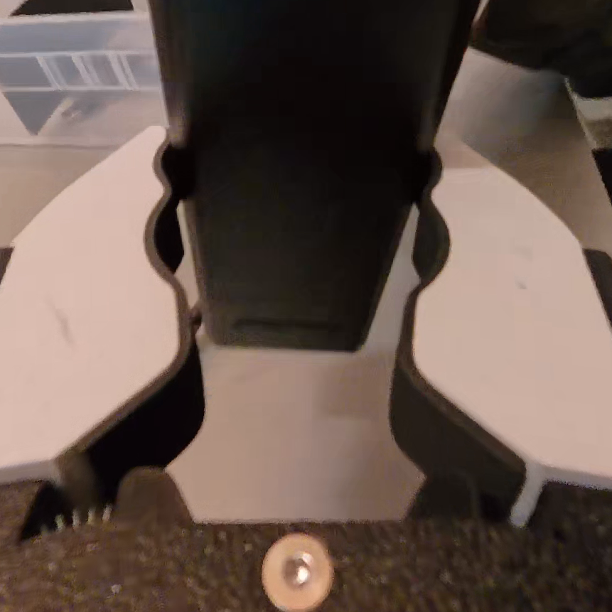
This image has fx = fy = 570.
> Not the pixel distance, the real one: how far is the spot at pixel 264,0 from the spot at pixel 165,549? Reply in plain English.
That's roughly 2.7 inches.
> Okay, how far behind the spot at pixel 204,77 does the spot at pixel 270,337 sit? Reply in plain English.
That's about 2.7 inches.
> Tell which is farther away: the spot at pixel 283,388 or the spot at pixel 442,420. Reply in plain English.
The spot at pixel 283,388 is farther.
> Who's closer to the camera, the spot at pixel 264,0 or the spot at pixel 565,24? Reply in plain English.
Closer: the spot at pixel 264,0
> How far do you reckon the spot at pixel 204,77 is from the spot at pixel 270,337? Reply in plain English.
Straight line: 3.2 inches.
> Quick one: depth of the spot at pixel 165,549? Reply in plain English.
Maybe 2.2 inches.
